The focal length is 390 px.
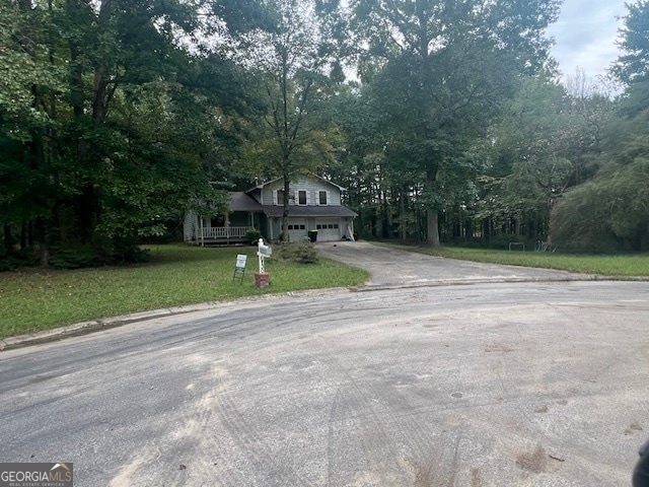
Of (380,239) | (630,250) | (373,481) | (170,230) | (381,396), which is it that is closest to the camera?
(373,481)

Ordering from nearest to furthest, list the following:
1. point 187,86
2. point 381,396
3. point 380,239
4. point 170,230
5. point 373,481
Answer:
1. point 373,481
2. point 381,396
3. point 187,86
4. point 170,230
5. point 380,239

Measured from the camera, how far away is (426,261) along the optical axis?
17.5 metres

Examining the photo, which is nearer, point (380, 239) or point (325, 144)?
point (325, 144)

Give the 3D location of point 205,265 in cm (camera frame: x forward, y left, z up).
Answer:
(1528, 467, -85)

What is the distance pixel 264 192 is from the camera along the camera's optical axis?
3144 centimetres

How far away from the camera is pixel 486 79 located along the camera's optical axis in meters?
19.9

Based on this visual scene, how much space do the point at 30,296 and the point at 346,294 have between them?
7.45 metres

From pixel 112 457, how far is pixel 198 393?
43.3 inches

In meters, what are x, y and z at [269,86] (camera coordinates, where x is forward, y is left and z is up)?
(21.72, 3.08, 8.73)

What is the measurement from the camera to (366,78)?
23391 mm

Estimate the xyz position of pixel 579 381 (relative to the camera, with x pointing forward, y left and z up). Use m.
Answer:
(3.83, -2.51, -1.36)

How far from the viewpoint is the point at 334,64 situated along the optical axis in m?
22.2

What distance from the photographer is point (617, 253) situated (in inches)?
808

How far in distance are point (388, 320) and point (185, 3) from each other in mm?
14910

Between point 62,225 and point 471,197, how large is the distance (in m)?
20.3

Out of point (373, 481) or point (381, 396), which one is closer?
point (373, 481)

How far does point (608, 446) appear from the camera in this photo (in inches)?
106

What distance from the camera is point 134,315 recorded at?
24.8ft

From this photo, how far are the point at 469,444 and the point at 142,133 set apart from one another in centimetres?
1894

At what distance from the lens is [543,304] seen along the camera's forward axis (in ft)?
25.8

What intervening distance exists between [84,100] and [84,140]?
2.18 meters

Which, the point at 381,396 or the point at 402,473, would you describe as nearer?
the point at 402,473
